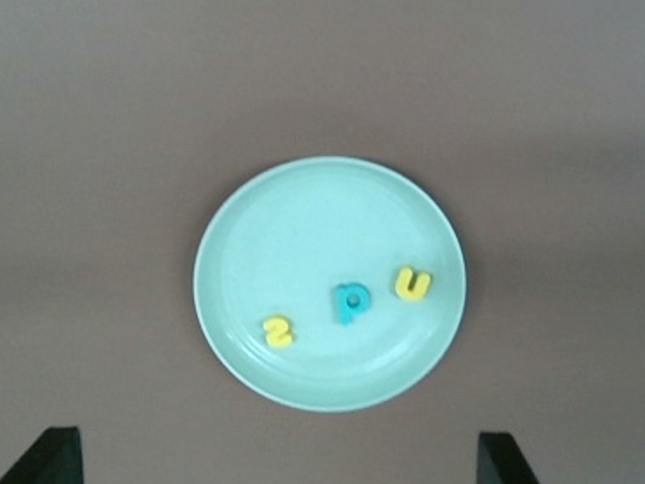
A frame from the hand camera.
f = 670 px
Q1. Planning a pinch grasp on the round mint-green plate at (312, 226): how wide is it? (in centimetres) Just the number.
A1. 19.8

